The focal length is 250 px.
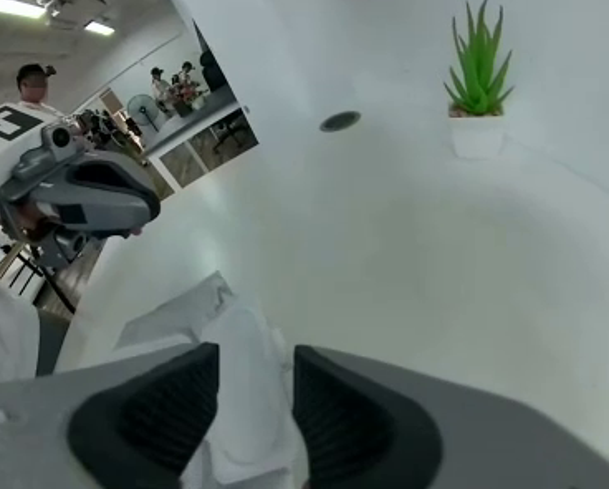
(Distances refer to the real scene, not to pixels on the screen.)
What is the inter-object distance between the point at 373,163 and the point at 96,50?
19.294 ft

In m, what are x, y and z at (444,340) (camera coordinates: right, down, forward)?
(0.084, 0.057, 0.141)

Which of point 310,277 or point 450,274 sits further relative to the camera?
point 310,277

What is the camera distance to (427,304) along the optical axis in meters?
0.160

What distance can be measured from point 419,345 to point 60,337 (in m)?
0.544

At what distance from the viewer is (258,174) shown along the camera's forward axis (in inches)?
14.28

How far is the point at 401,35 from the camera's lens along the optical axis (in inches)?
10.22

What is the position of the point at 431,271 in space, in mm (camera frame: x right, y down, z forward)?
(90, 19, 173)

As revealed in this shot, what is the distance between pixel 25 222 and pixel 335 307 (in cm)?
26.3

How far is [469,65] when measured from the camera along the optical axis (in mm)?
167

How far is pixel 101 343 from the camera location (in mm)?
230

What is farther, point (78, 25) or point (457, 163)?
point (78, 25)

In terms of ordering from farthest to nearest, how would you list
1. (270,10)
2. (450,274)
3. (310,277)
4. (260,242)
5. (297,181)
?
(270,10) → (297,181) → (260,242) → (310,277) → (450,274)

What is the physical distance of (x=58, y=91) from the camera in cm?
291.3

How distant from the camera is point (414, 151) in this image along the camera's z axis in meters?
0.264

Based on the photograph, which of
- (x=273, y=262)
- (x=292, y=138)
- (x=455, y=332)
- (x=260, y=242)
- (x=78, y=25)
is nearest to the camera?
(x=455, y=332)

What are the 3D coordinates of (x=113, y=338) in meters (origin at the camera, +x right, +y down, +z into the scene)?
(-0.215, 0.116, 0.230)

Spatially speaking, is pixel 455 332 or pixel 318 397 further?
pixel 455 332

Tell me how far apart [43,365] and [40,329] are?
0.067 metres

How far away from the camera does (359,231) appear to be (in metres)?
0.221

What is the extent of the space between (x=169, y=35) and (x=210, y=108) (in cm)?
411.4

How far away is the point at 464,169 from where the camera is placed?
0.218m

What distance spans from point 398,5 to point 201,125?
1.376m
